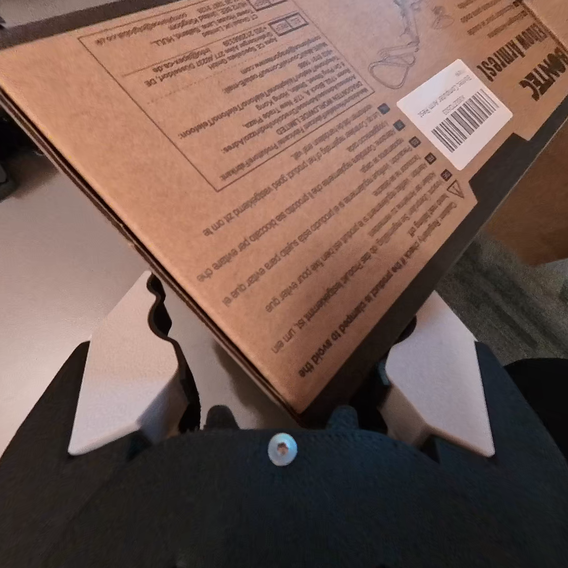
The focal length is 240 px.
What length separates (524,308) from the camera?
1.258m

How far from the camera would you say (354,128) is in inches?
3.44

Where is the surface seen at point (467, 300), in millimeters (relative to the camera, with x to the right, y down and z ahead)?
(918, 81, 1190)

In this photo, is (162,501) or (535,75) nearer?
(162,501)

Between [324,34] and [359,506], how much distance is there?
146 millimetres

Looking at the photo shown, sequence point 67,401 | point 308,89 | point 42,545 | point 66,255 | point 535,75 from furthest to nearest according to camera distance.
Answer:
point 66,255 > point 535,75 > point 308,89 > point 67,401 > point 42,545

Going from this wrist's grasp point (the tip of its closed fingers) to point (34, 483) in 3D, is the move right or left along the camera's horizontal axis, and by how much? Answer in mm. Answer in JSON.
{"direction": "left", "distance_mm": 50}

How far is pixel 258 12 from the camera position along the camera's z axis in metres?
0.088

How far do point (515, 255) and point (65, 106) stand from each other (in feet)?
5.935

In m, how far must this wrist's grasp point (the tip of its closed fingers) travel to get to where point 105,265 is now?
0.141

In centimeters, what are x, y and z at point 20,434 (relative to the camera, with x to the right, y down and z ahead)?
(-6.1, 3.5, 5.5)

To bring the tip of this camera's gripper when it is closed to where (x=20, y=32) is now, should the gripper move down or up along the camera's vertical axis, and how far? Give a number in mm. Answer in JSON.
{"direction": "up", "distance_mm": 54}

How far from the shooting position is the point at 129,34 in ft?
0.242

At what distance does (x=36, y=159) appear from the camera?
0.616ft

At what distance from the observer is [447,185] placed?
0.302 ft

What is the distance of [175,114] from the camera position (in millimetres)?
72

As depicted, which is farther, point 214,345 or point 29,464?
point 214,345

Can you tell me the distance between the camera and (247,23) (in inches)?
3.37

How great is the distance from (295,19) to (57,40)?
3.14 inches

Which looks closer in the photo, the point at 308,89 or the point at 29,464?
the point at 29,464

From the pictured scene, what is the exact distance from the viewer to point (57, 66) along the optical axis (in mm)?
66

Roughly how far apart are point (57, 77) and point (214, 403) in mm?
186

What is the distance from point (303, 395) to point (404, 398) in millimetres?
26

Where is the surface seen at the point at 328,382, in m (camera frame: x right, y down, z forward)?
(0.012, 0.027, 0.066)

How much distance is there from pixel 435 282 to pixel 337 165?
0.172 ft

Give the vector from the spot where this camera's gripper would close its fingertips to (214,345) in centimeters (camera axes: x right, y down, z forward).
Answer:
(-5.5, 6.4, 3.6)

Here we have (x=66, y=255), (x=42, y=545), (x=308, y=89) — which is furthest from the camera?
(x=66, y=255)
